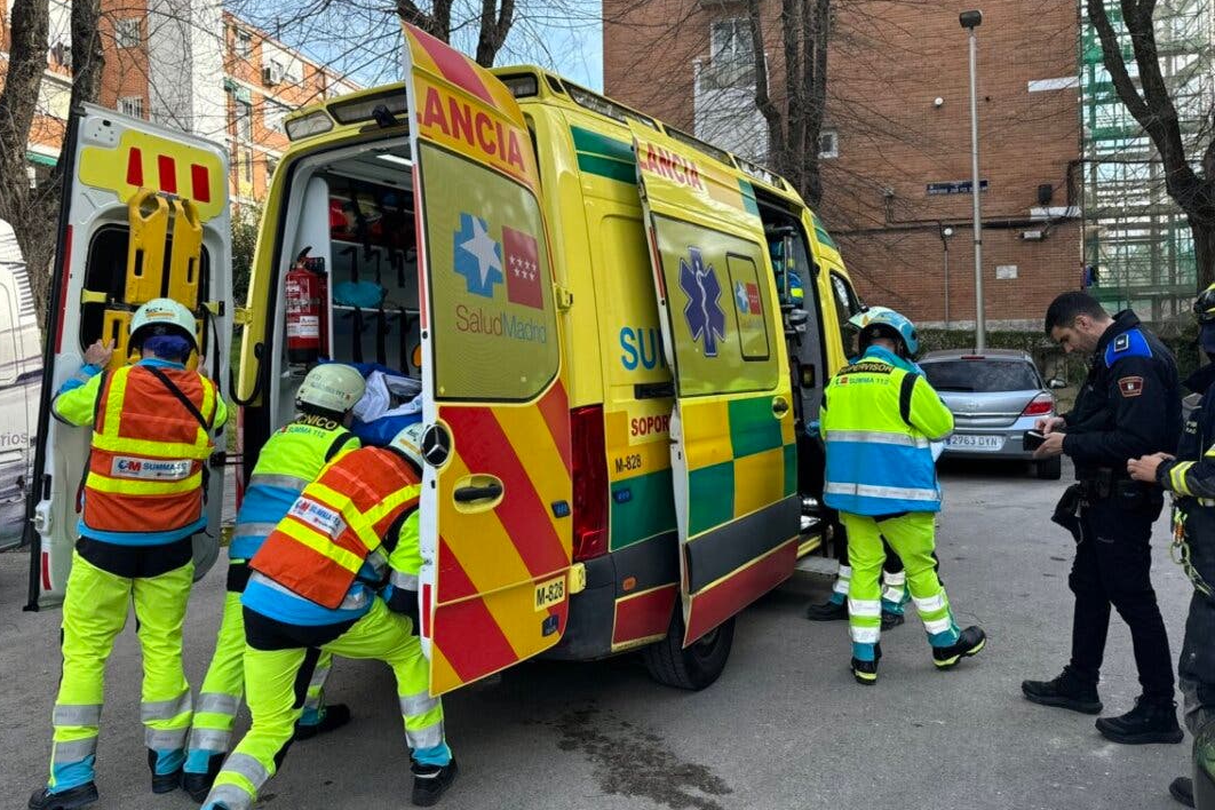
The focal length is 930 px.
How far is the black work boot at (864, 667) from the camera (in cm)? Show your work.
Edges: (873, 645), (873, 685)
Physical size: about 18.1 cm
Size in the image = 685 - 645 = 40 px
Distance = focal length * physical size / size in the image = 930 * 18.1 / 40 = 420.8 cm
